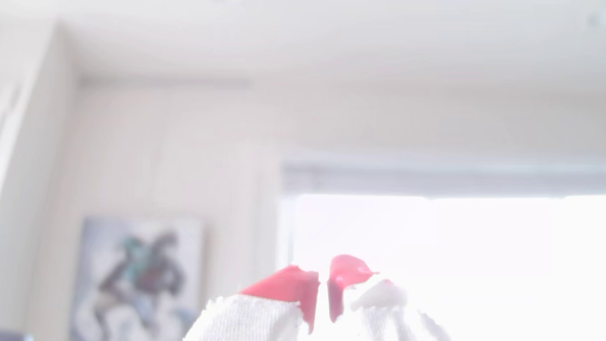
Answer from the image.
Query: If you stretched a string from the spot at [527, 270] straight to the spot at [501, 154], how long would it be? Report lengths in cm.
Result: approx. 44.1 cm
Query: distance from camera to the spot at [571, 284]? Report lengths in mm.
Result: approx. 2021 mm
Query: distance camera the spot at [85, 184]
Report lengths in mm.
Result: approx. 2084 mm
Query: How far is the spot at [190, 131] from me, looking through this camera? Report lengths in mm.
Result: approx. 2195 mm
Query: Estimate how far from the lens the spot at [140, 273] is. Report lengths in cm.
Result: approx. 192.9 cm
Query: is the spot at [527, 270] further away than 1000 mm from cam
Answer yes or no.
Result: yes
